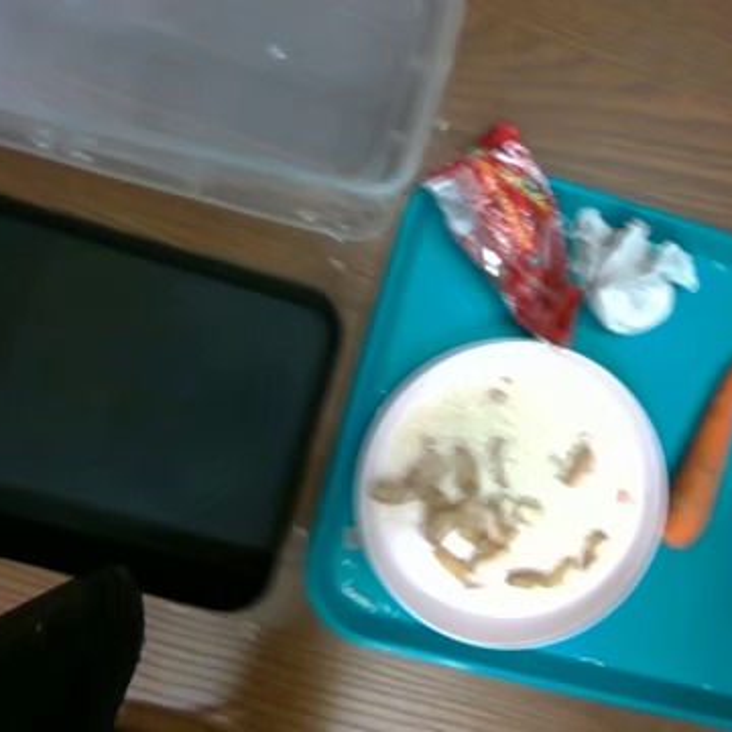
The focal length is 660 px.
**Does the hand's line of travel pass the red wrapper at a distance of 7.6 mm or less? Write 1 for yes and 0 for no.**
0

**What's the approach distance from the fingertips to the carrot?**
About 266 mm, forward only.

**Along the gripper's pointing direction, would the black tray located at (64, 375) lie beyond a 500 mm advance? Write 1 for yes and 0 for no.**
0

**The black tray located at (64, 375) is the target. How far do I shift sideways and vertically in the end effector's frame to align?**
It's 232 mm to the left and 101 mm down.

